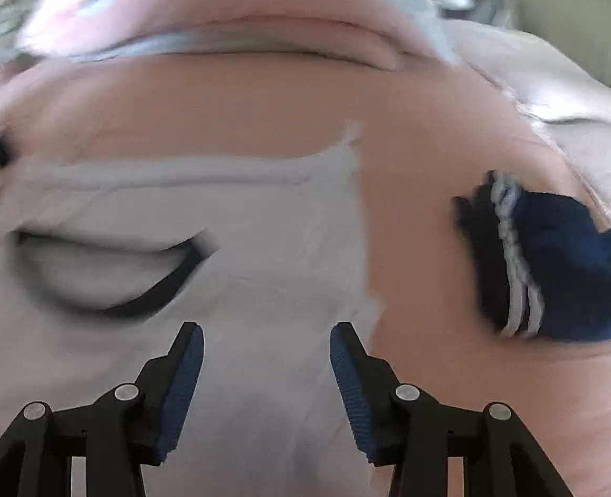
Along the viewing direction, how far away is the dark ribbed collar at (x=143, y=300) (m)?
Roughly 0.176 m.
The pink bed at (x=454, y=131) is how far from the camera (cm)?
Roughly 31.0 cm.
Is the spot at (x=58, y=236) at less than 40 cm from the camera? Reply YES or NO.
YES.
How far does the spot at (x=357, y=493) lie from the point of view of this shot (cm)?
Roughly 11.4 cm.
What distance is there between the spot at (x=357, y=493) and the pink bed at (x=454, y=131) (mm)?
Roughly 335 mm.
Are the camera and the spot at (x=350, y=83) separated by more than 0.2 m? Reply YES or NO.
YES.
